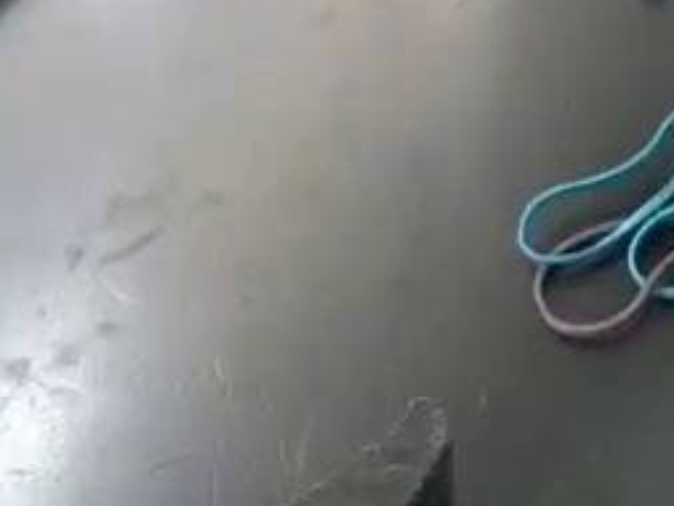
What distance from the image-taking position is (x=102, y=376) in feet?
0.99

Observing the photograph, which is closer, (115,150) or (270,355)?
(270,355)

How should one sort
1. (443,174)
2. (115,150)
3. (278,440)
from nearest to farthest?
1. (278,440)
2. (443,174)
3. (115,150)

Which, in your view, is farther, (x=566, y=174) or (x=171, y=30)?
(x=171, y=30)

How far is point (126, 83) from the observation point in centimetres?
40.6

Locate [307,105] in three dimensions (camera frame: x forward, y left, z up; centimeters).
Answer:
(34.9, 1.0, 5.8)

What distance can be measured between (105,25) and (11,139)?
75 mm

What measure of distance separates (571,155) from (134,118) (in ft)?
0.64

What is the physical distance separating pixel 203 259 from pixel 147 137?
0.08 m

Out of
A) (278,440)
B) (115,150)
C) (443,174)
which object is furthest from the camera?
(115,150)

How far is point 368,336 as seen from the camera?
0.27 meters

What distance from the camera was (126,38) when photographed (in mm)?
430

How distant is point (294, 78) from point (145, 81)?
0.08m

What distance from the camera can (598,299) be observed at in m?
0.24

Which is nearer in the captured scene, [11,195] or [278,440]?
[278,440]

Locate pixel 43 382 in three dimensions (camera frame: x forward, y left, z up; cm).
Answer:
(30.9, 9.6, -4.4)

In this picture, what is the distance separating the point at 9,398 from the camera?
0.31 meters

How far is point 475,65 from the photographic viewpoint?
1.071 feet

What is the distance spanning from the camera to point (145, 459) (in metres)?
0.27

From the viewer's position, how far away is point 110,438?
0.928 feet

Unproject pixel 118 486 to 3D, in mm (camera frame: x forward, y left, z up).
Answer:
(271, 64, -70)

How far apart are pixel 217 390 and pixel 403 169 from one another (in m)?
0.10

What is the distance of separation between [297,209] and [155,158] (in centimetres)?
7.9
